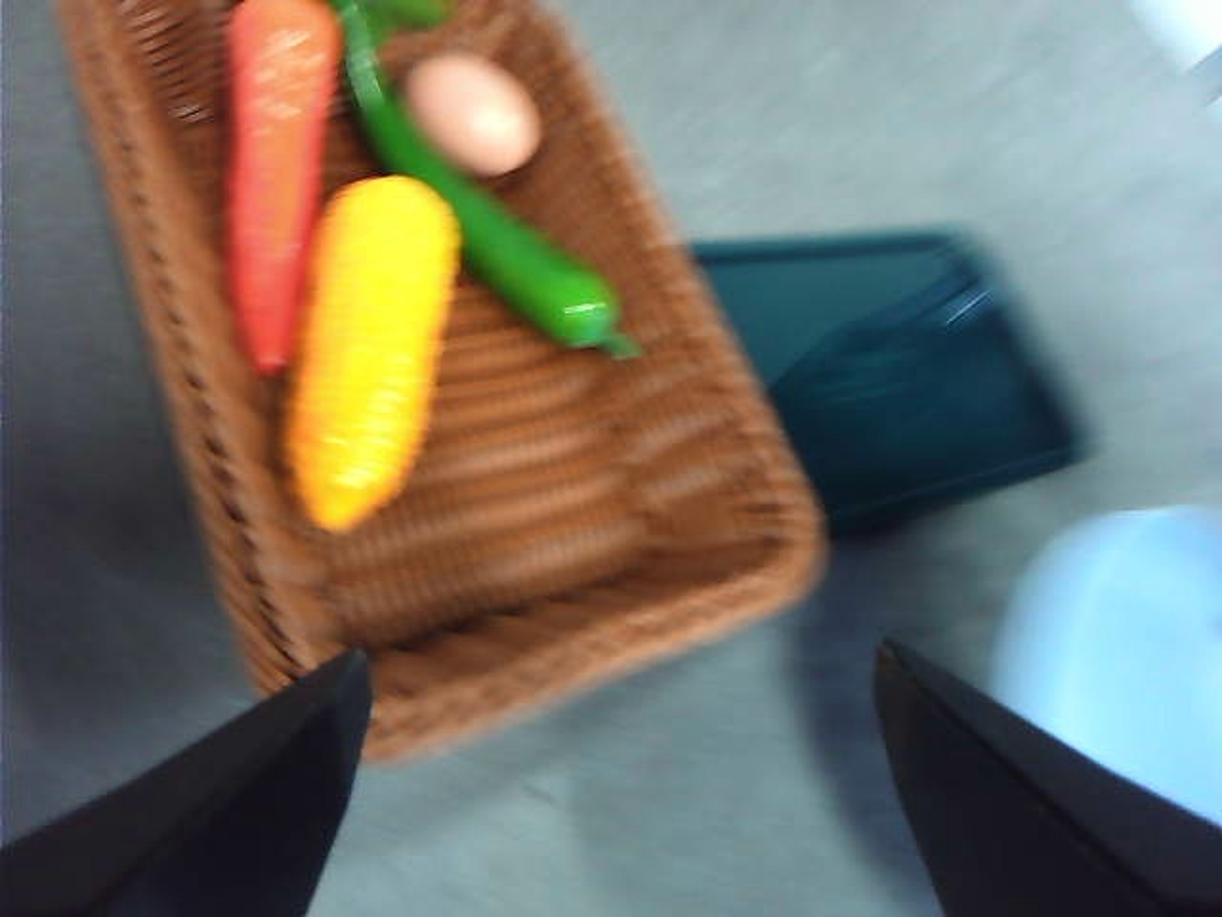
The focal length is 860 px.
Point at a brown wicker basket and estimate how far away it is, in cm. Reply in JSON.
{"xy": [571, 631], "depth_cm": 27.5}
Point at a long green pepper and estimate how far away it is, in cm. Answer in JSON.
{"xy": [499, 239], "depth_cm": 35.3}
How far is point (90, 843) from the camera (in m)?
0.08
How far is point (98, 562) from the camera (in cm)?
28.1
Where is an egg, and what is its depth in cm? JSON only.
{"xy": [474, 109], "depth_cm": 36.7}
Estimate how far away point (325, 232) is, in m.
0.31
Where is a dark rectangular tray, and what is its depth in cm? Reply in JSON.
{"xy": [917, 383], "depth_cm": 47.7}
